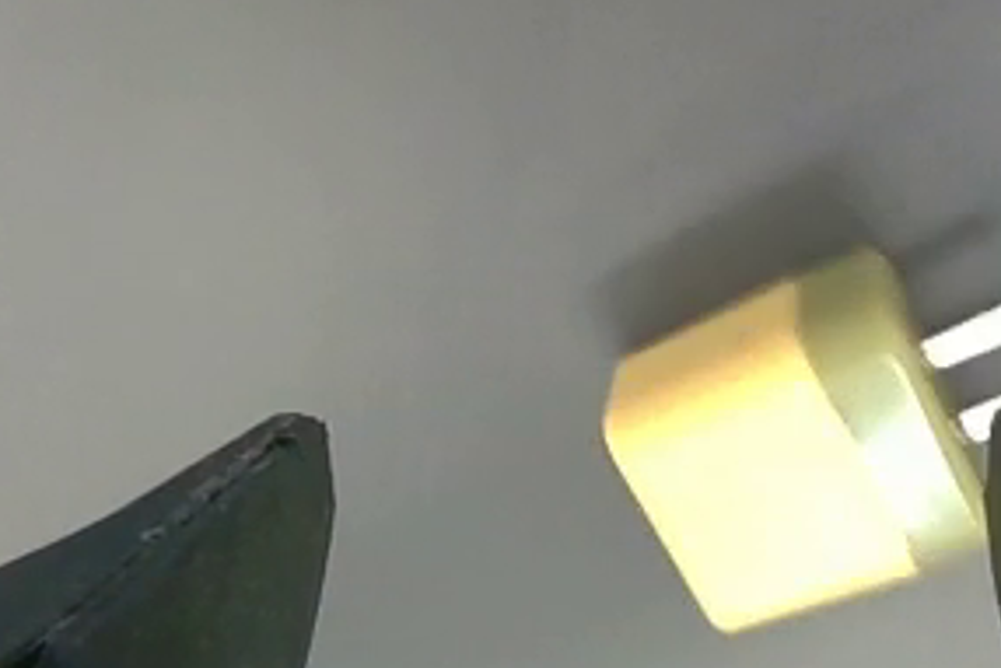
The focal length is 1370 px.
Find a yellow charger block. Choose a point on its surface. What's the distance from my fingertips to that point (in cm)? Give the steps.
Where the fingertips would meet: at (653, 447), depth ≈ 14.9 cm
Yellow charger block: at (785, 445), depth ≈ 18.2 cm
Forward = object depth − fingertip depth = 18.2 − 14.9 = 3.3 cm
Right of the fingertips ≈ 1.8 cm
Down from the fingertips ≈ 0.4 cm
Distance = √(forward² + right² + down²) = √(3.3² + 1.8² + 0.4²) = 3.8 cm
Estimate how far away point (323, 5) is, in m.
0.190
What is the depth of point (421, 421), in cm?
21.4
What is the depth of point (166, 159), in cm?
20.0
